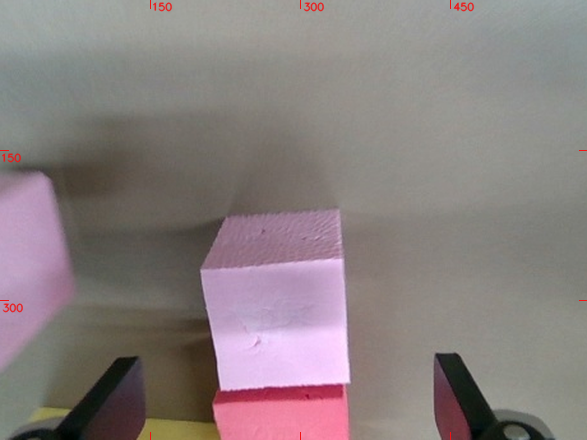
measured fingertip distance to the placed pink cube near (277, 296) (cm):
4.4
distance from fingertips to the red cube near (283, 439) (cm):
9.3
